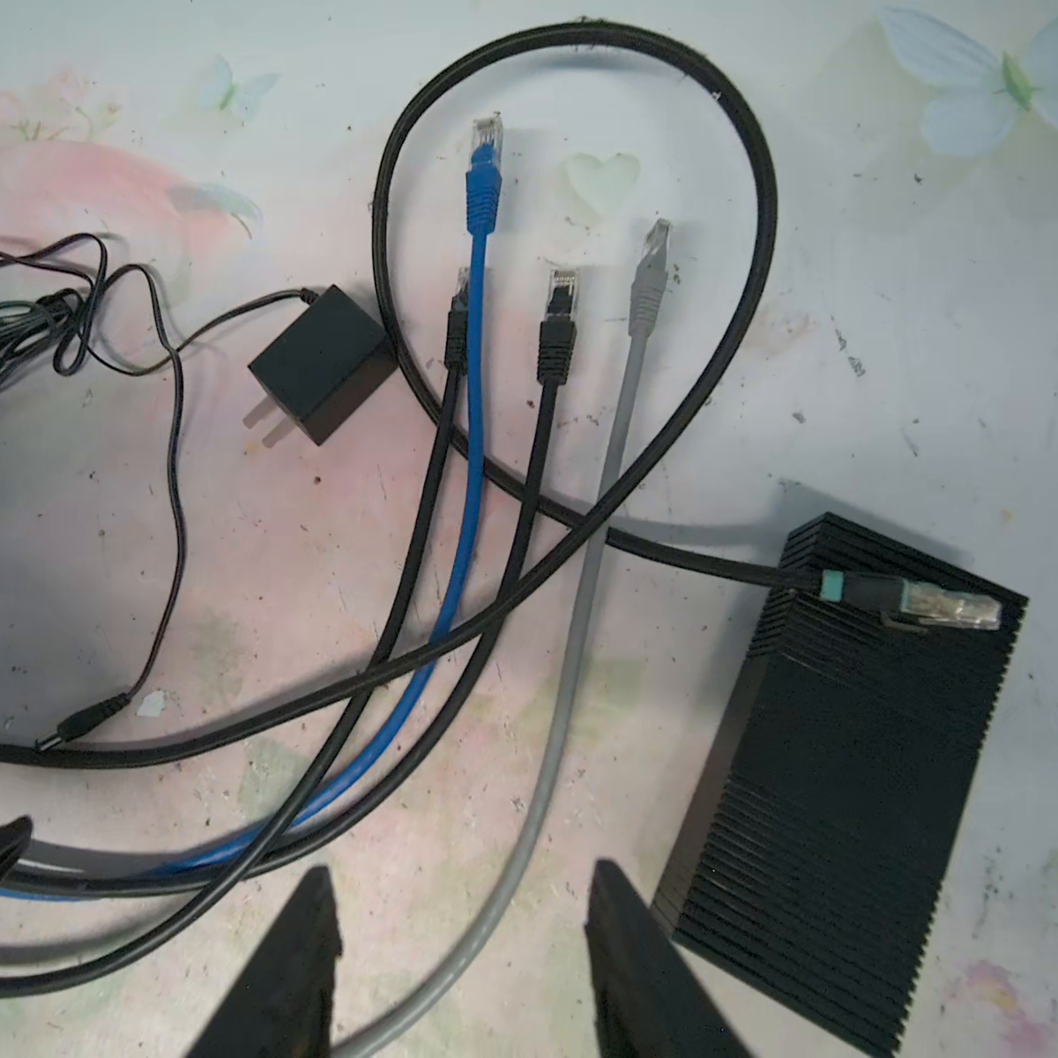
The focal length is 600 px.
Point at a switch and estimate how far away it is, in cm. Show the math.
Location: (847, 778)
Edges: (768, 995), (930, 556)
Size in pixels = √((930 − 768)² + (995 − 556)²) = 468 px
Real size ≈ 13.9 cm
Depth = focal length × real size ÷ size in pixels = 600 × 13.9 ÷ 468 = 17.8 cm
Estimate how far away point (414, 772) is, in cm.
22.4
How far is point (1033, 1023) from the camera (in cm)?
18.9
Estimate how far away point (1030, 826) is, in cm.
20.1
